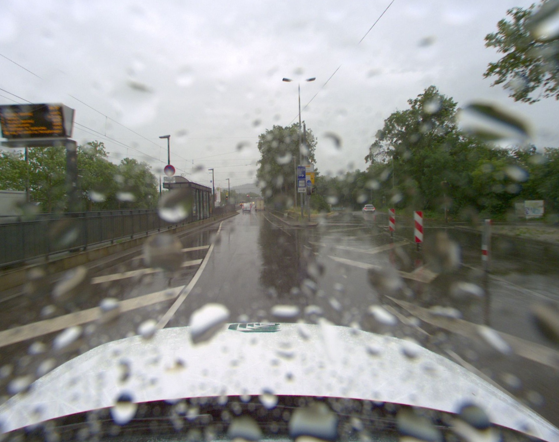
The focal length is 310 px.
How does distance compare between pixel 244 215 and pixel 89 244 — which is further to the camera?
pixel 244 215

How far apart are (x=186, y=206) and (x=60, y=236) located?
44.2 ft

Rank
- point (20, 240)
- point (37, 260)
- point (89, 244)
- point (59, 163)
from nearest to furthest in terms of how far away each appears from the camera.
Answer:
point (20, 240), point (37, 260), point (89, 244), point (59, 163)

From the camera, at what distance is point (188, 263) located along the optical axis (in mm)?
8324

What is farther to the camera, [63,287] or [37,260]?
[37,260]

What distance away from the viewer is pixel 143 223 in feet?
37.4

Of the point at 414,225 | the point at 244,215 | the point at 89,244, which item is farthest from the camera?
the point at 244,215

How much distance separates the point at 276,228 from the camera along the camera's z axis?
22.5 m

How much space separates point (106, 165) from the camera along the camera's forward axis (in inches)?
2075

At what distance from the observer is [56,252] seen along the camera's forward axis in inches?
254

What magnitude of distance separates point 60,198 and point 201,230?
39.2 meters

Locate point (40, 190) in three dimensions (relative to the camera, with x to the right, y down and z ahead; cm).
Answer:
(-3338, -420, 4051)

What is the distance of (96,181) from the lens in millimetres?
50585

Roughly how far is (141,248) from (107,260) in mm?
2361

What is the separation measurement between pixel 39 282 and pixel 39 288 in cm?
39

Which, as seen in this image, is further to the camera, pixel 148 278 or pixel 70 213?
pixel 70 213

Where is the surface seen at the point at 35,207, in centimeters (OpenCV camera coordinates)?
(-4711, -256, 5607)

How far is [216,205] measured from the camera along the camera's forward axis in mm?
32465

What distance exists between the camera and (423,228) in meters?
10.5

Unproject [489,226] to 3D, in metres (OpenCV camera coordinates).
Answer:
(4.04, 0.08, 6.58)

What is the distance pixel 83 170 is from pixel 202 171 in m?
40.5

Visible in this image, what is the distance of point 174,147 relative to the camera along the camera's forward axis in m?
15.4

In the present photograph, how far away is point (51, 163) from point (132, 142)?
3552cm
